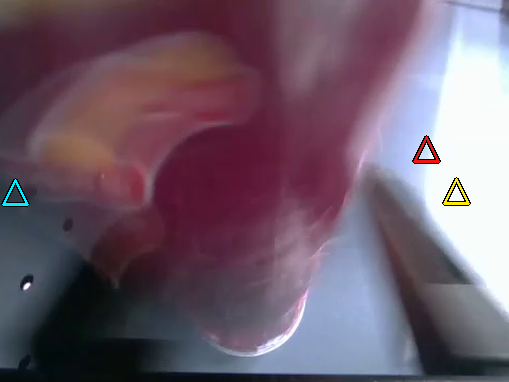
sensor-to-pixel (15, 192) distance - 0.098 meters
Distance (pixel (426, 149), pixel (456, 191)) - 0.036 meters
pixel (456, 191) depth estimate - 0.249 meters
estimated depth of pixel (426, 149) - 0.258 meters
